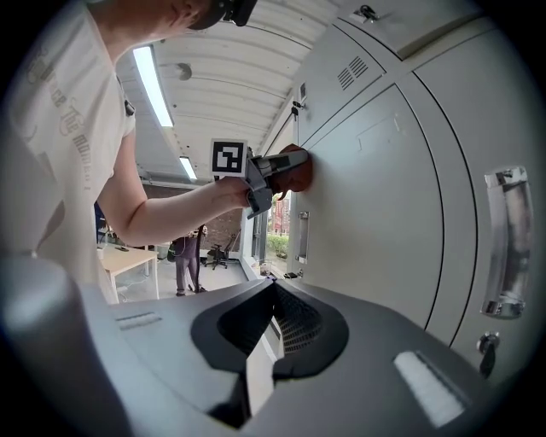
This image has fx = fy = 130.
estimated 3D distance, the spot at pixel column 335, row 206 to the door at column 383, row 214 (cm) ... 7.7
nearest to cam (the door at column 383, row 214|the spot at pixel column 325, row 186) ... door at column 383, row 214
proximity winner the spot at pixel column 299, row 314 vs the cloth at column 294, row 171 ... spot at pixel column 299, row 314
